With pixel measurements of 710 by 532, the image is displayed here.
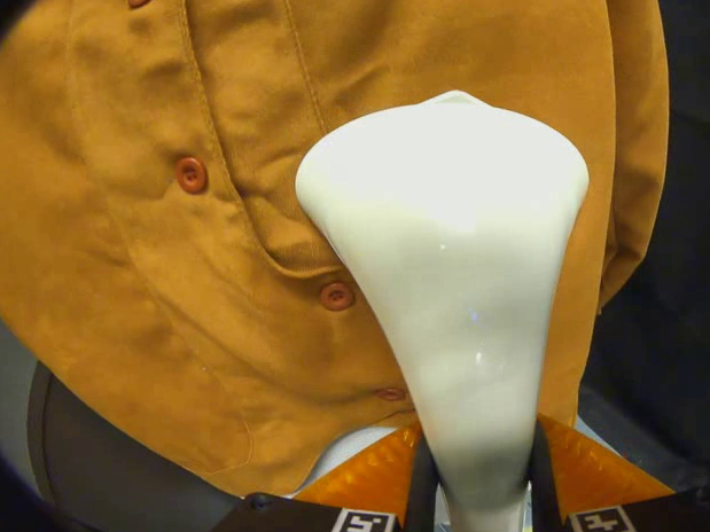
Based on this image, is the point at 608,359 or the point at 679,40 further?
the point at 608,359

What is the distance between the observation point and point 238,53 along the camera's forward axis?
0.107 metres

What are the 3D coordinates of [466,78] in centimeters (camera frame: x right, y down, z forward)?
(3.5, -7.8, 11.6)

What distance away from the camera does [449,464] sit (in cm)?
10.4

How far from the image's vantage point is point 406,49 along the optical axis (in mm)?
110

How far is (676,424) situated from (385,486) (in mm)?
810

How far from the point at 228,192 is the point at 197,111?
0.119ft

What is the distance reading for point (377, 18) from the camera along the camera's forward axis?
10.3 cm

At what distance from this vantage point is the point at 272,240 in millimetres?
140

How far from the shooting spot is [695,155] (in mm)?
349

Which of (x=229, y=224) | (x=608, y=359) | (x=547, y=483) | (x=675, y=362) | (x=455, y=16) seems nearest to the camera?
(x=547, y=483)

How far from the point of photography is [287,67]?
4.35 inches

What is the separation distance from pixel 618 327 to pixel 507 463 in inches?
29.27

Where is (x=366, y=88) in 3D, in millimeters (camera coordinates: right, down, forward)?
(-1, -70, 118)

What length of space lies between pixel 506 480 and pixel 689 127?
1.900 ft

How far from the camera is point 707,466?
1.334 feet

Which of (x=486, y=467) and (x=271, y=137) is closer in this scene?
(x=486, y=467)

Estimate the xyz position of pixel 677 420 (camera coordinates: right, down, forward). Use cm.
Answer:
(61.8, 38.5, 49.2)

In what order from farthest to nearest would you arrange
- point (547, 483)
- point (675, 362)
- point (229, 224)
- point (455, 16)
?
point (675, 362)
point (229, 224)
point (455, 16)
point (547, 483)

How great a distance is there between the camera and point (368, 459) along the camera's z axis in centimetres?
10.9

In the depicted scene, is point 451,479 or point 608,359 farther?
point 608,359

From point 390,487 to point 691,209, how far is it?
59.7 centimetres
